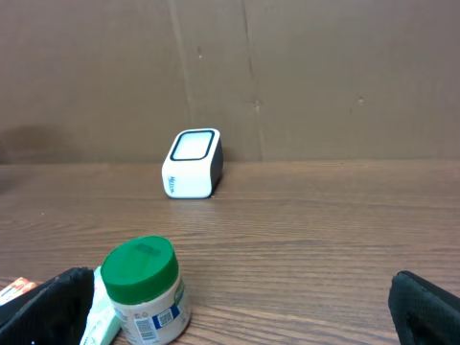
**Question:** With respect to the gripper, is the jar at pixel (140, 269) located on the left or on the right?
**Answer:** Left

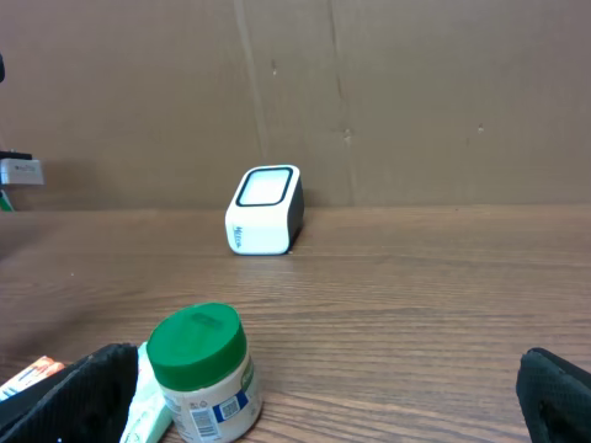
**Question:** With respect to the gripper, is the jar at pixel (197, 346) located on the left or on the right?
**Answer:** Left

